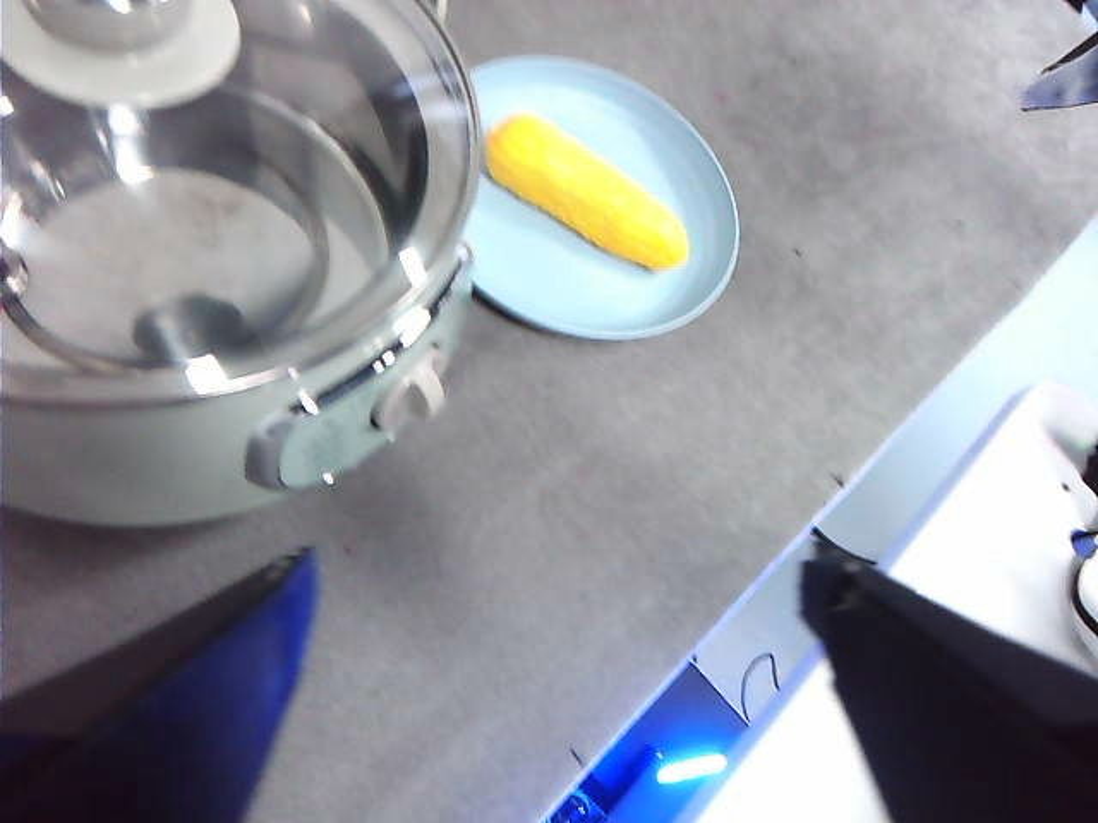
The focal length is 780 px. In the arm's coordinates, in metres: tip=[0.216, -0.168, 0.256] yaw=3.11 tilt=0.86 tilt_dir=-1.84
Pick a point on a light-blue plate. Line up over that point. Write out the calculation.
Light-blue plate: at (567, 283)
Where the gripper would land: (418, 735)
Gap right in the picture ≈ 0.064 m
Gap up in the picture ≈ 0.241 m
Picture right, in the arm's axes = (cos(yaw), sin(yaw)) = (cos(3.11), sin(3.11)) = (-1.000, 0.032)
Picture up, in the arm's axes = (-sin(yaw), cos(yaw)) = (-0.032, -1.000)
Move = gap right · picture right + gap up · picture up = 0.064 · (-1.000, 0.032) + 0.241 · (-0.032, -1.000) = (-0.072, -0.239) m
Goal = tip + move = (0.216, -0.168) + (-0.072, -0.239) = (0.144, -0.407) m
Distance to move = √((-0.072)² + (-0.239)²) = 0.250 m
Lined up already (within 0.02 m)? 0.250 ≥ 0.02, so no
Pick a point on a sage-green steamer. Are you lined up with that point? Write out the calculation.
Sage-green steamer: at (156, 453)
Where the gripper would land: (418, 735)
Gap right in the picture ≈ -0.099 m
Gap up in the picture ≈ 0.074 m
Picture right, in the arm's axes = (cos(yaw), sin(yaw)) = (cos(3.11), sin(3.11)) = (-1.000, 0.032)
Picture up, in the arm's axes = (-sin(yaw), cos(yaw)) = (-0.032, -1.000)
Move = gap right · picture right + gap up · picture up = -0.099 · (-1.000, 0.032) + 0.074 · (-0.032, -1.000) = (0.097, -0.077) m
Goal = tip + move = (0.216, -0.168) + (0.097, -0.077) = (0.313, -0.245) m
Distance to move = √(0.097² + (-0.077)²) = 0.124 m
Lined up (within 0.02 m)? 0.124 ≥ 0.02, so no
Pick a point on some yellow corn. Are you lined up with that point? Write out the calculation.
Yellow corn: at (584, 191)
Where the gripper would land: (418, 735)
Gap right in the picture ≈ 0.066 m
Gap up in the picture ≈ 0.283 m
Picture right, in the arm's axes = (cos(yaw), sin(yaw)) = (cos(3.11), sin(3.11)) = (-1.000, 0.032)
Picture up, in the arm's axes = (-sin(yaw), cos(yaw)) = (-0.032, -1.000)
Move = gap right · picture right + gap up · picture up = 0.066 · (-1.000, 0.032) + 0.283 · (-0.032, -1.000) = (-0.075, -0.281) m
Goal = tip + move = (0.216, -0.168) + (-0.075, -0.281) = (0.141, -0.449) m
Distance to move = √((-0.075)² + (-0.281)²) = 0.291 m
Lined up (within 0.02 m)? 0.291 ≥ 0.02, so no
